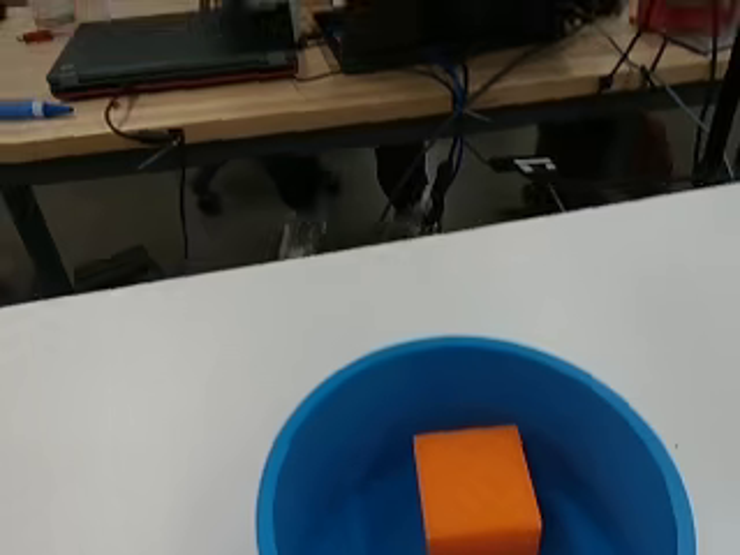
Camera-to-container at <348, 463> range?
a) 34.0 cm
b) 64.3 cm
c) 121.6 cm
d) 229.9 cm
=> a
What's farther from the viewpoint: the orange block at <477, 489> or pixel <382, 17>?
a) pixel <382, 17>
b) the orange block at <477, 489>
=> a
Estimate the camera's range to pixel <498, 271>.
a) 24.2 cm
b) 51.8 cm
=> b
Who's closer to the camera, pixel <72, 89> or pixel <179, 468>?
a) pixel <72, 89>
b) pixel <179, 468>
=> b
